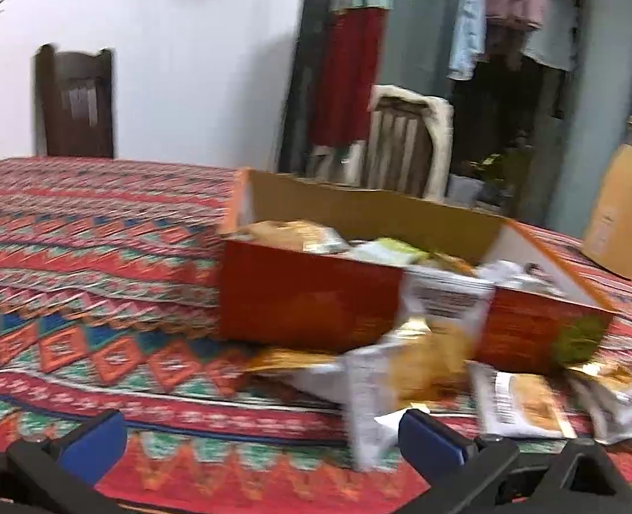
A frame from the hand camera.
Along the viewing direction, how far away is pixel [590, 194]?
=> about 235.9 centimeters
Give me the range from the camera to pixel [439, 208].
=> about 48.1 centimeters
How far is pixel [428, 378] to pixel [484, 353]?
=> about 8.2 centimeters
Please compute the straight-line distance between pixel [439, 208] and pixel [283, 230].
=> about 22.8 centimeters
How far does the camera sit from pixel [110, 294]?
=> about 29.9 centimeters
Could you work out the distance between pixel [110, 294] and pixel [590, 194]?
=> about 288.1 centimeters
Please identify which of pixel [484, 353] and pixel [428, 378] is nearest the camera.
=> pixel [428, 378]
